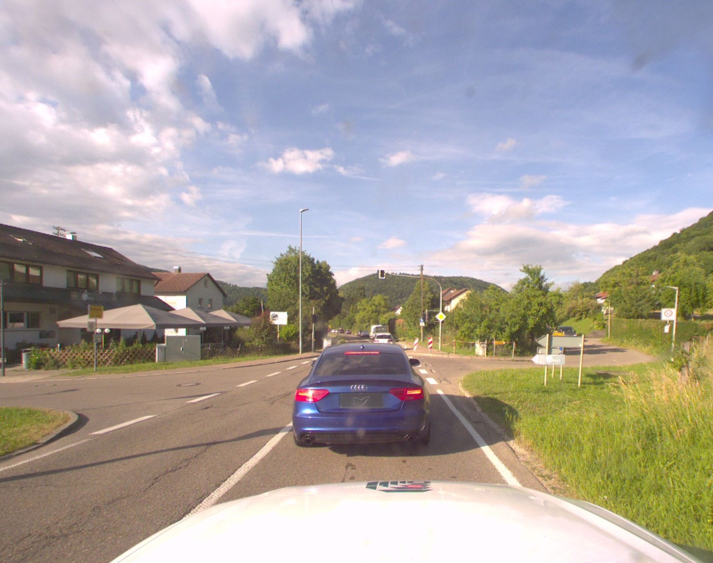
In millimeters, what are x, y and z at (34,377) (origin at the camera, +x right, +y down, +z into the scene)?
(-14980, 4585, 19724)

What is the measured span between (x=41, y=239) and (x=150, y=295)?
30.2 ft

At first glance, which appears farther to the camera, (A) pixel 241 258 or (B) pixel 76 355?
(A) pixel 241 258

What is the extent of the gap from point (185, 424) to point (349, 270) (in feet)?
139

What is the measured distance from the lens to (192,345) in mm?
24252

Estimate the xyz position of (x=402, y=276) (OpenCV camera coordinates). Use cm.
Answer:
(377, -32, 3130)

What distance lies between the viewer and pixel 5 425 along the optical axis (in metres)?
7.69

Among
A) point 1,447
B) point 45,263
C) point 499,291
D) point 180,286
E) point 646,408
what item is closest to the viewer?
point 646,408

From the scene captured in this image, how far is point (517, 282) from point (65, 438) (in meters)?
27.5

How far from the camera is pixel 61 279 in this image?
1304 inches

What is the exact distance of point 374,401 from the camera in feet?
15.1

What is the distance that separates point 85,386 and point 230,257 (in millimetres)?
31436

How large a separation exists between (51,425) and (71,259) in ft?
109

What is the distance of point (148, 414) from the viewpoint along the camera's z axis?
8.41 metres

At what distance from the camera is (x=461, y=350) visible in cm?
2849

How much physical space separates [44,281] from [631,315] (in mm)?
54731

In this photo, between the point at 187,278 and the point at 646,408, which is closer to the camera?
the point at 646,408

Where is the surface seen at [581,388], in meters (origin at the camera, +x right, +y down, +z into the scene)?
(6.61, 3.06, 10.71)

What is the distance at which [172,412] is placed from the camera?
27.5ft

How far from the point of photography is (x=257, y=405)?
8.57 meters

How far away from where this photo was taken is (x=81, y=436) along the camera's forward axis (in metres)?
6.58

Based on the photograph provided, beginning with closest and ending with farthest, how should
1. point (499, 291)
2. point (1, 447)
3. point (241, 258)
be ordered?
1. point (1, 447)
2. point (499, 291)
3. point (241, 258)
